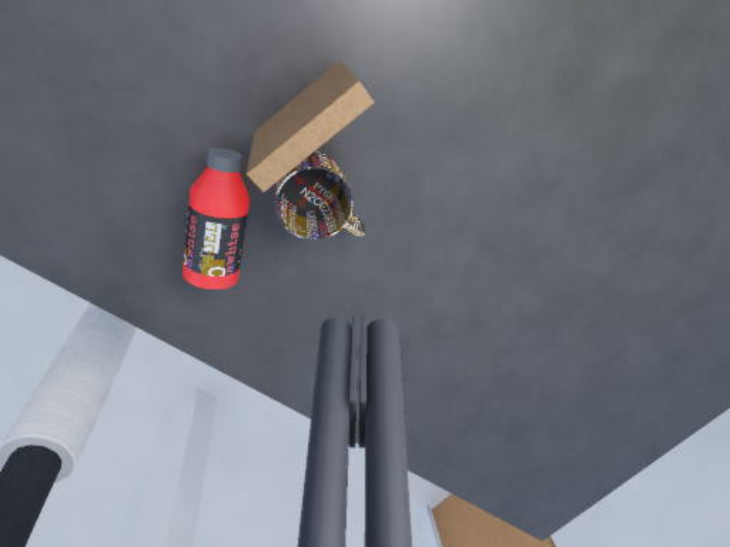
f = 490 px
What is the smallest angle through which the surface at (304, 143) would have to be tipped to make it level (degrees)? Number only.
0
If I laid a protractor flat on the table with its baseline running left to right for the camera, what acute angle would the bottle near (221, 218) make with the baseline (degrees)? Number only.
76
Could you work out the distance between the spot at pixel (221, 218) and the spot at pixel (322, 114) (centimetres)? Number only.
16.3
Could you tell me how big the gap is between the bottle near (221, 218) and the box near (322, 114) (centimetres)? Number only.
2.0
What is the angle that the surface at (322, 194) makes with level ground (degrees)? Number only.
0
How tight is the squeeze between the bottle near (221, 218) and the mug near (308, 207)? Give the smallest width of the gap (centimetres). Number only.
2.7
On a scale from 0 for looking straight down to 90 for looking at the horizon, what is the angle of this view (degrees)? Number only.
30
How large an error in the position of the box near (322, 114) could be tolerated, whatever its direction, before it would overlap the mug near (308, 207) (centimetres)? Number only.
1.9
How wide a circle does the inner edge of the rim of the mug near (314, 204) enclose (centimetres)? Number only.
6.8
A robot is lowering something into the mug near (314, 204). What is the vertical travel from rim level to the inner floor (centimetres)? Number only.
6.3
